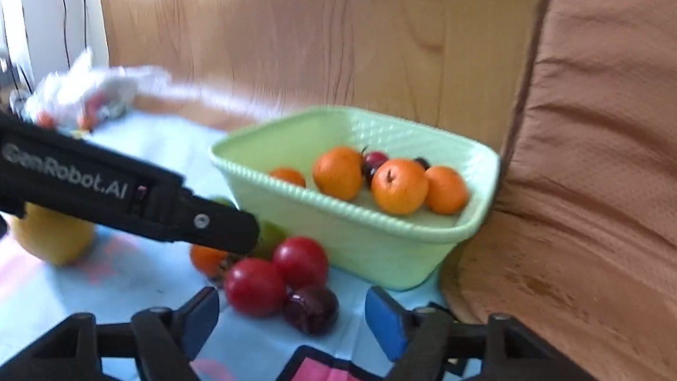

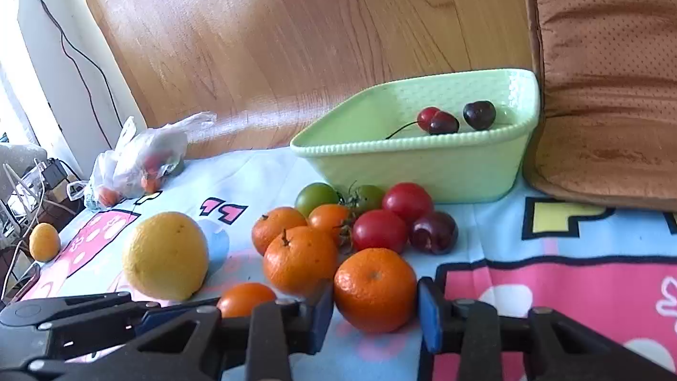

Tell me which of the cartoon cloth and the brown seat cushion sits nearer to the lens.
the cartoon cloth
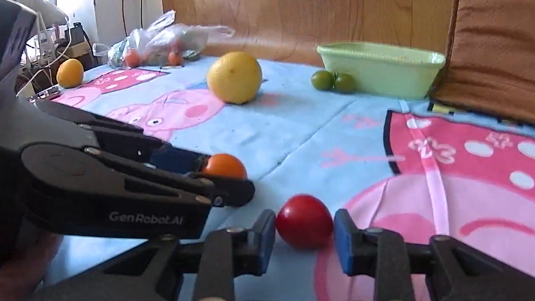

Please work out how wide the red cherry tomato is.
1.2 inches
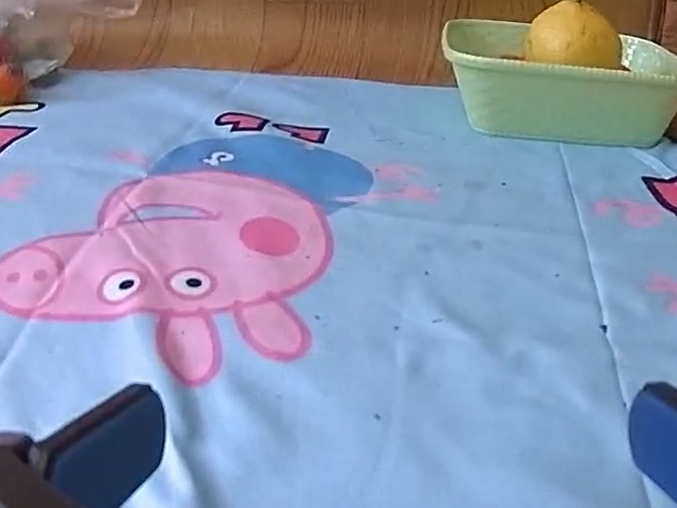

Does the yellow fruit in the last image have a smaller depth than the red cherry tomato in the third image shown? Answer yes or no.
no
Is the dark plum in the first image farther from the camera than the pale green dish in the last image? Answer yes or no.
no
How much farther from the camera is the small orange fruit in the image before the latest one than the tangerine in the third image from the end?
14.2 inches
